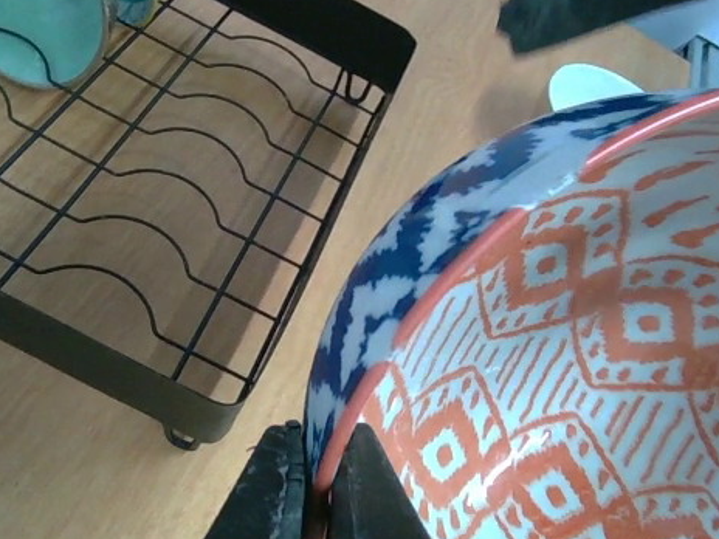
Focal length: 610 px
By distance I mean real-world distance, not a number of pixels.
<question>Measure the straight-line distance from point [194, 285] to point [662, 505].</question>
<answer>Between point [194, 285] and point [662, 505], the distance is 236 millimetres.</answer>
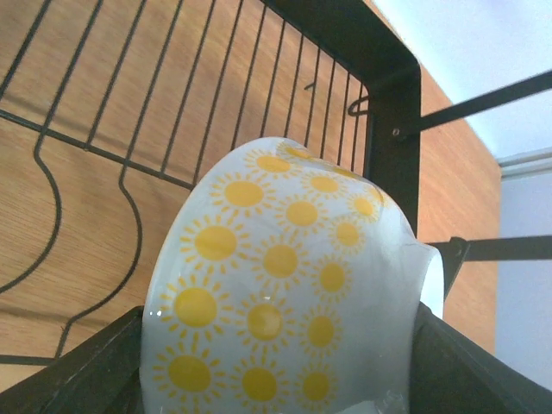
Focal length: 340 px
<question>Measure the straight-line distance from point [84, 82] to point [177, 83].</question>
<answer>Between point [84, 82] and point [177, 83], the distance is 53 millimetres.</answer>
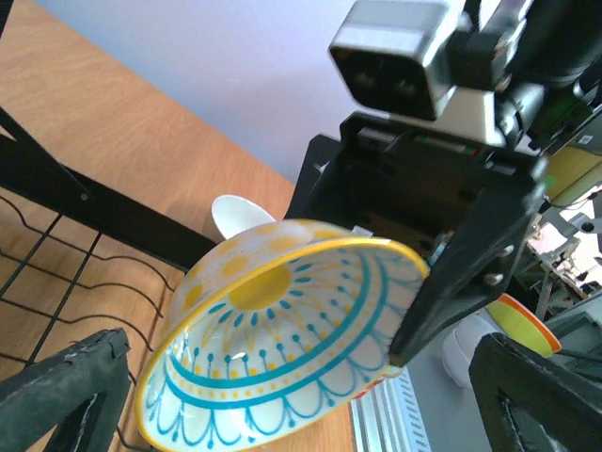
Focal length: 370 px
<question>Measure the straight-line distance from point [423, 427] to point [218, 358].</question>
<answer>Between point [423, 427] and point [218, 358], the distance is 427 millimetres.</answer>
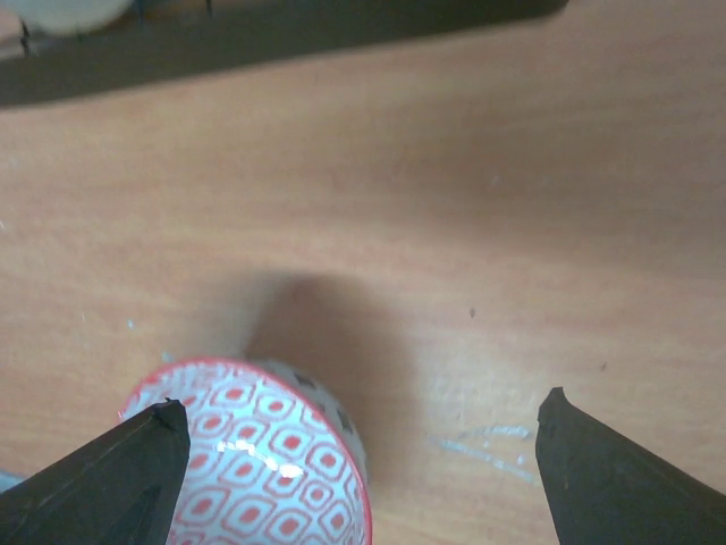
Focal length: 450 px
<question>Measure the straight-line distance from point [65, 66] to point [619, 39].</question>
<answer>Between point [65, 66] and point [619, 39], the distance is 266 millimetres.</answer>
